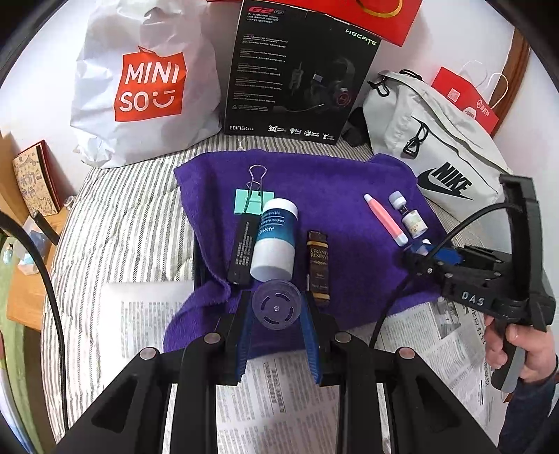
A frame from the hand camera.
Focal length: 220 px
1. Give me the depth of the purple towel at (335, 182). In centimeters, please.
The depth of the purple towel at (335, 182) is 28.6 cm.
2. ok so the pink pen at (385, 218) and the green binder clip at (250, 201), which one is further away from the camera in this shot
Of the pair the pink pen at (385, 218) and the green binder clip at (250, 201), the one farther out is the pink pen.
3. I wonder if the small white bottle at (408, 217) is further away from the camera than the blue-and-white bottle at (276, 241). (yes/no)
Yes.
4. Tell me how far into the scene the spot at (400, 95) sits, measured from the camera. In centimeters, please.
In camera coordinates, the spot at (400, 95) has a depth of 25.4 cm.
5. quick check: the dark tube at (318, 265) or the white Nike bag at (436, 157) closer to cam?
Of the dark tube at (318, 265) and the white Nike bag at (436, 157), the lower depth value goes to the dark tube.
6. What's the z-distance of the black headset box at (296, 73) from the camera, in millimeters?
The distance from the camera to the black headset box at (296, 73) is 242 mm.
